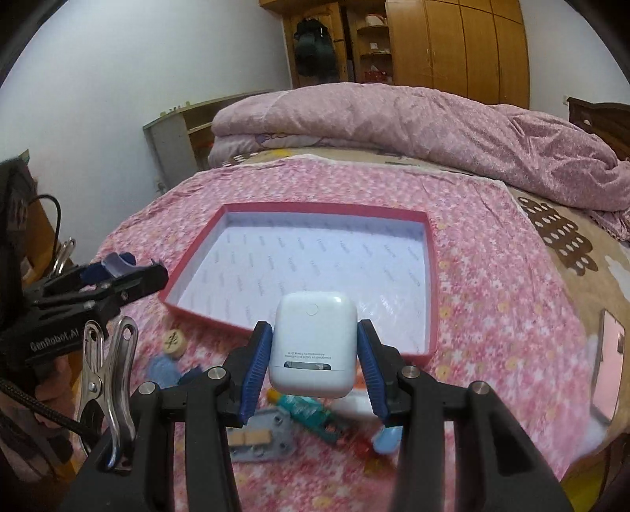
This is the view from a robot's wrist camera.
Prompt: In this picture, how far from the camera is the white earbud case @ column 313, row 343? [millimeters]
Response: roughly 107 mm

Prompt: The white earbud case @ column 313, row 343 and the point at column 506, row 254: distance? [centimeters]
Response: roughly 30.1 cm

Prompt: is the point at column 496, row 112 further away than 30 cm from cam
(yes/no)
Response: yes

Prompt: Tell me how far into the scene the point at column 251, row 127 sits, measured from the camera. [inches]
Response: roughly 29.2 in

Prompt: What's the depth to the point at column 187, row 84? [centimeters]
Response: roughly 130.2 cm

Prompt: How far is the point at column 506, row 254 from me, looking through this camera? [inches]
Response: roughly 9.9 in

